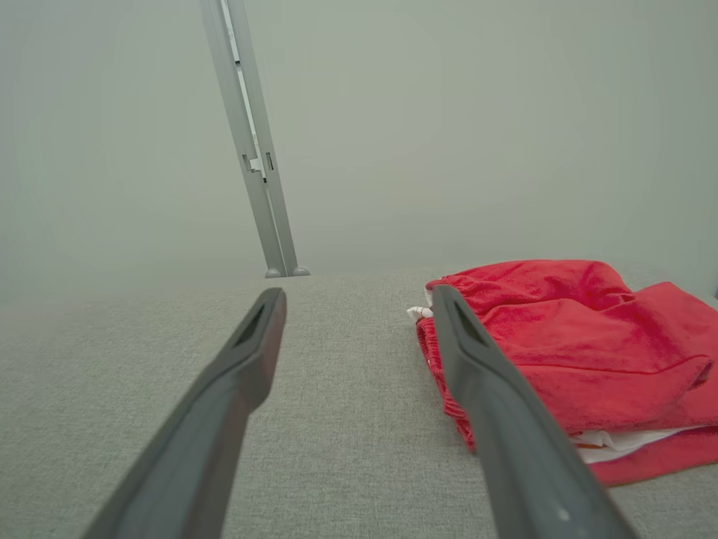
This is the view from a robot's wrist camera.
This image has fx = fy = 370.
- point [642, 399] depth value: 20.4 cm
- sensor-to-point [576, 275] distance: 29.1 cm
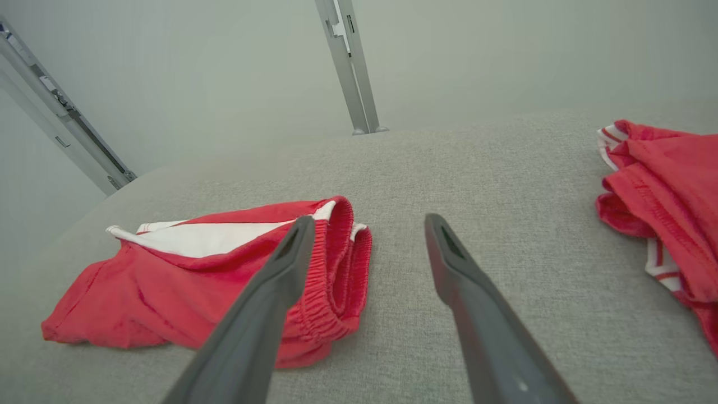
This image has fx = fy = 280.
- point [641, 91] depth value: 54.6 cm
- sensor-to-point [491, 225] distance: 22.2 cm
